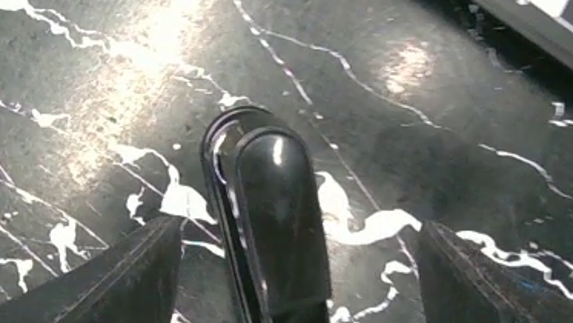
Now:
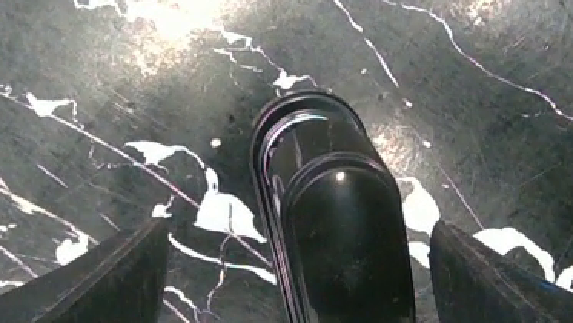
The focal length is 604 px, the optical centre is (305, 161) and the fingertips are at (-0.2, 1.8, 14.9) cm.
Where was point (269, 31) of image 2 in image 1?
[215, 64]
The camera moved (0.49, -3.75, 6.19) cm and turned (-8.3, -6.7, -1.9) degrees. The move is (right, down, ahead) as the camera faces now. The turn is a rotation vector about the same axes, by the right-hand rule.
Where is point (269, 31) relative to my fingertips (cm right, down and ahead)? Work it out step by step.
In image 1: (215, 64)
Lens distortion: small
With the camera's turn undone = (215, 64) rotated by (8.3, 6.7, 1.9) degrees = (289, -29)
Parallax in y = -29 − 31 = -60 px
Pixels from centre = -29 − 161 = -190 px
Depth = (focal length × move down − pixels from centre × move ahead) ÷ parallax = (604 × (-3.75) − (-190) × 6.19) ÷ (-60) = (-2265 − (-1176.1)) ÷ (-60) = -1088.9 ÷ (-60) = 18.1 cm
Right of the camera = (x − centre x) × depth ÷ focal length = (269 − 305) × 18.1 ÷ 604 = -1.1 cm
Down from the camera = (y − centre y) × depth ÷ focal length = (31 − 161) × 18.1 ÷ 604 = -3.9 cm
From the fingertips = (right, down, depth) − fingertips = (-1.1, -3.9, 18.1) − (-0.2, 1.8, 14.9) = (-0.9, -5.7, 3.2) cm
Between the fingers? no
